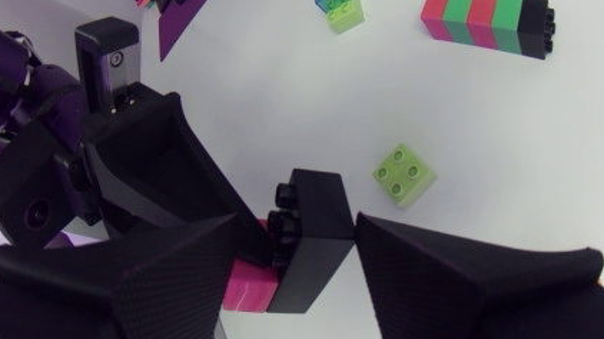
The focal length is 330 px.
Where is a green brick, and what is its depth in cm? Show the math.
Pixel: (405, 176)
Opposite edges: (386, 193), (419, 159)
Apparent span = sqrt((419 - 386)^2 + (193 - 159)^2) = 47 px
Physical span: about 3.1 cm
Distance = focal length * physical span / apparent span = 330 * 3.1 / 47 = 21.8 cm
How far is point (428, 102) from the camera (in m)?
0.233
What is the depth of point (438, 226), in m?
0.199
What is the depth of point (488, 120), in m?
0.197
